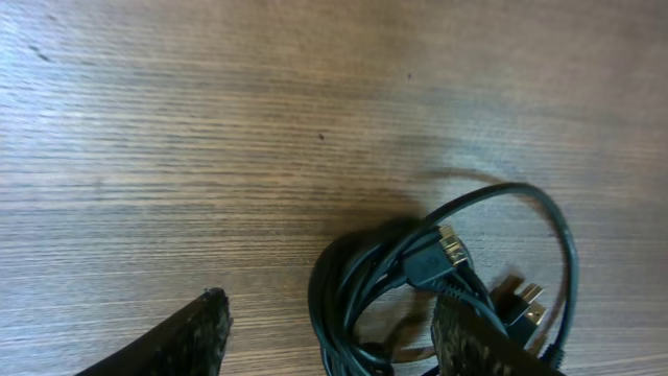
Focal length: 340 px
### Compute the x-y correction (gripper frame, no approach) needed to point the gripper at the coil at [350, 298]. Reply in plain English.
The sideways and vertical offset from the gripper's axis to the coil at [350, 298] is 0.8 centimetres to the right and 3.7 centimetres down.

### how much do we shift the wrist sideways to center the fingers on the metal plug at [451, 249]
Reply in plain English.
The off-center distance of the metal plug at [451, 249] from the gripper centerline is 5.2 centimetres to the right.

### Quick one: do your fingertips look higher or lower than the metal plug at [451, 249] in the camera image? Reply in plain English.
In the camera image, the fingertips appear lower than the metal plug at [451, 249].

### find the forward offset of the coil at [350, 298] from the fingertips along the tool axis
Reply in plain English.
The along-axis distance from the fingertips to the coil at [350, 298] works out to 4.3 centimetres.

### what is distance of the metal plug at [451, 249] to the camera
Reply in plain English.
The estimated depth of the metal plug at [451, 249] from the camera is 14.9 centimetres.

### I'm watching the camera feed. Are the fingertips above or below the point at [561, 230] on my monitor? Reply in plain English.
In the image, the fingertips are below the point at [561, 230].

